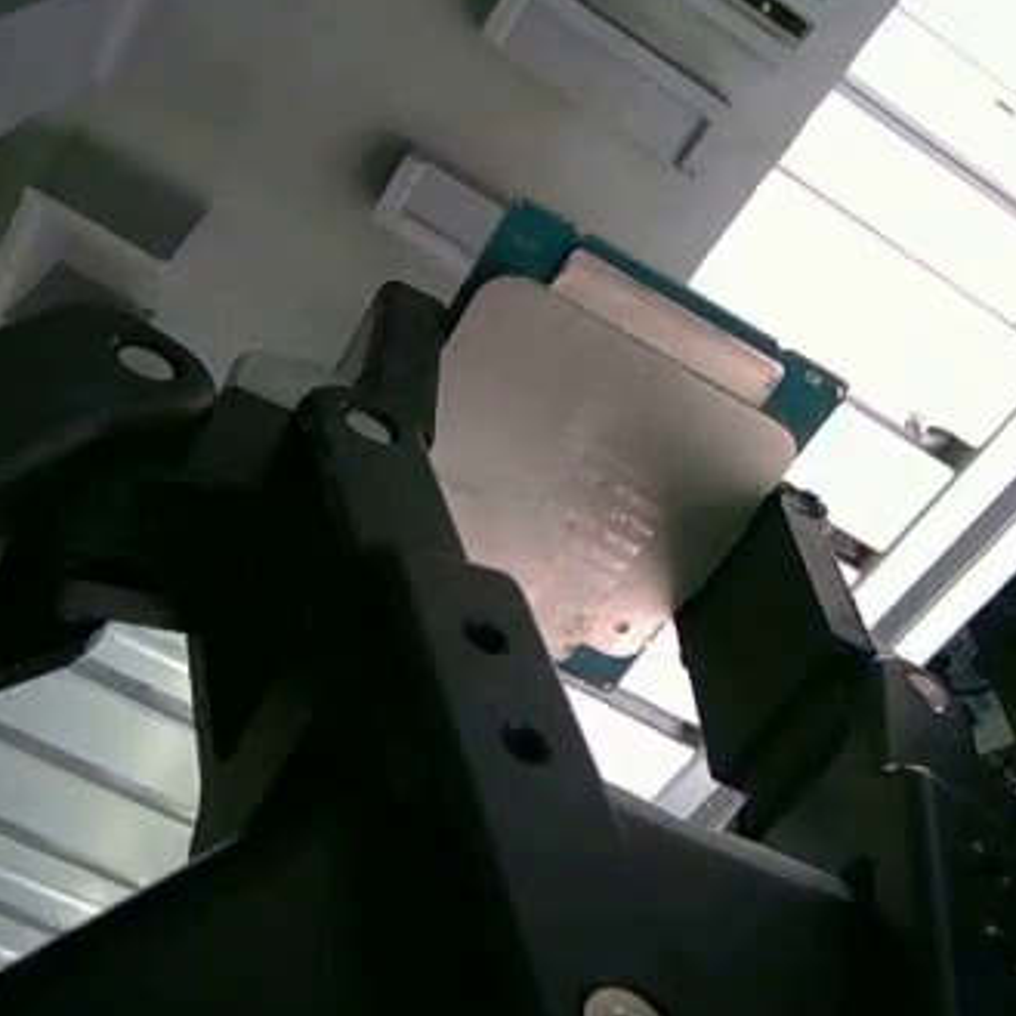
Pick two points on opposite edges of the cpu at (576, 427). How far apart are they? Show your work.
Actual size ~ 4.3 cm
Opposite edges: (449, 329), (730, 546)
Apparent size = sqrt((730 - 449)**2 + (546 - 329)**2) = 355 px
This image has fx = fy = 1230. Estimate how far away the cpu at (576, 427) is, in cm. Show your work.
Depth = focal length * actual size / apparent size = 1230 * 4.3 / 355 = 14.9 cm
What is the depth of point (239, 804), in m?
0.094
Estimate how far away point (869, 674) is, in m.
0.122
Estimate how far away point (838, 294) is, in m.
0.310
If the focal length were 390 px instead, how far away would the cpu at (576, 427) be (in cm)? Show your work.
Depth = focal length * actual size / apparent size = 390 * 4.3 / 355 = 4.7 cm
